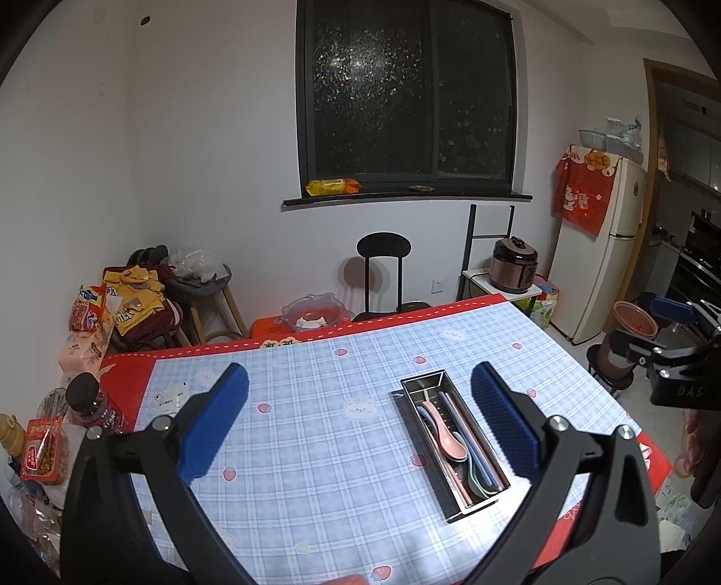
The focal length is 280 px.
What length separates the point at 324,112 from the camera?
1.16 metres

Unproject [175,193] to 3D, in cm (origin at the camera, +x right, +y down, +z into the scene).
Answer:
(-86.3, -44.9, 102.9)

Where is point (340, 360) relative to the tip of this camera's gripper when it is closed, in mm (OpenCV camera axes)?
(-46, 127, 487)

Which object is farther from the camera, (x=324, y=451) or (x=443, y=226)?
(x=443, y=226)

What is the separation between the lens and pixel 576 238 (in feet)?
4.85

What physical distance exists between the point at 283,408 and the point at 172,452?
19.15 inches

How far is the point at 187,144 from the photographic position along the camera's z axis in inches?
37.21

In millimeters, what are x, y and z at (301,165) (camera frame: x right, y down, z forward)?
(-285, -596, 1219)

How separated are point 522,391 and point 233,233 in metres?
1.29

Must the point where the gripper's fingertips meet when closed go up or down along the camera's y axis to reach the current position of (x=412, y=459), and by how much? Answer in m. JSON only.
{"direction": "down", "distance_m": 0.252}

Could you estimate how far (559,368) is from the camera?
21.23 inches

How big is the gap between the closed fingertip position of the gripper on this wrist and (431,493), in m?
0.37

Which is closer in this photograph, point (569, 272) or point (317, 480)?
point (317, 480)

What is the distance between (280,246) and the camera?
51.64 inches

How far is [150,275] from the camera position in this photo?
0.85 metres

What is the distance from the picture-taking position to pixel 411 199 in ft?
4.56

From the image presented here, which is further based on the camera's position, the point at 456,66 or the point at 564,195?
the point at 564,195

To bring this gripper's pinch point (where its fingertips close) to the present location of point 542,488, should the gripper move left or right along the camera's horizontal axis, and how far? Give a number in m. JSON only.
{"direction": "right", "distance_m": 0.042}

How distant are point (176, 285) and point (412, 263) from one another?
1.23m

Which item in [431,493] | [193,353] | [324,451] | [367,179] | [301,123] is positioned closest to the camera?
[431,493]

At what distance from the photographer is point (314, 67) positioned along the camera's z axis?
1025 mm

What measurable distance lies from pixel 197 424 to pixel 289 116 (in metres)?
1.30

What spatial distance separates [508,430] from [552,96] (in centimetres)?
223.5

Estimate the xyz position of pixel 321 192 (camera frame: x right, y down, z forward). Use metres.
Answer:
(-0.187, -0.457, 1.251)

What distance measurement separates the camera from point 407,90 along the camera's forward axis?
1.21 m

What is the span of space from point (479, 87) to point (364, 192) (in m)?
1.07

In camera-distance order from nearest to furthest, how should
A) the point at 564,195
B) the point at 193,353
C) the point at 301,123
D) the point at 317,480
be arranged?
the point at 317,480
the point at 193,353
the point at 301,123
the point at 564,195
